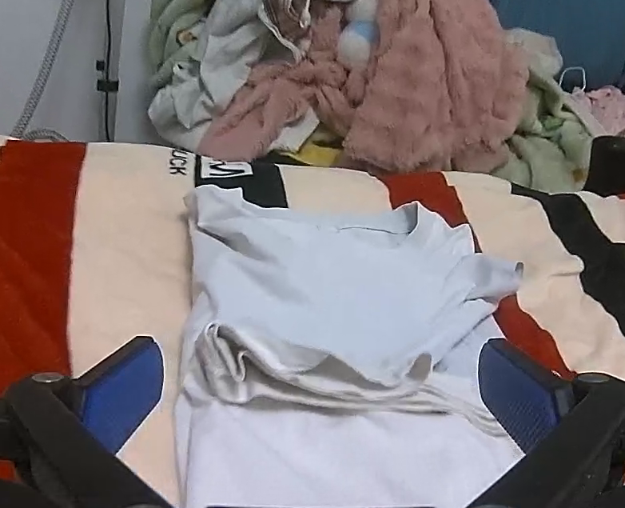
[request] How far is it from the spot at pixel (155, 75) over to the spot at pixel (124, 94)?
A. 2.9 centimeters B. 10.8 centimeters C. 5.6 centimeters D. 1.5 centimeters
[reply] B
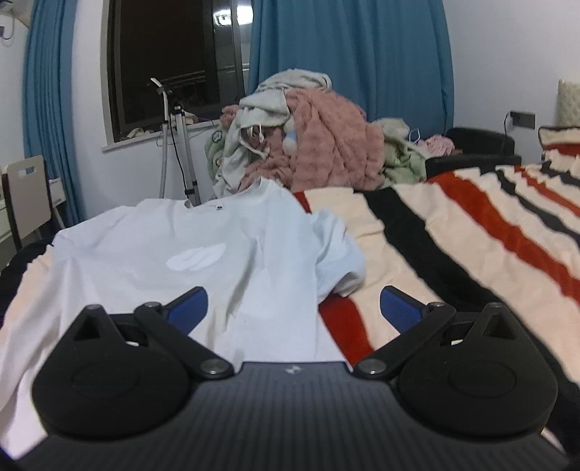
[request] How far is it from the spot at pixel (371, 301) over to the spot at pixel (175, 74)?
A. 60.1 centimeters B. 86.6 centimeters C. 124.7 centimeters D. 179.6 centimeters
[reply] D
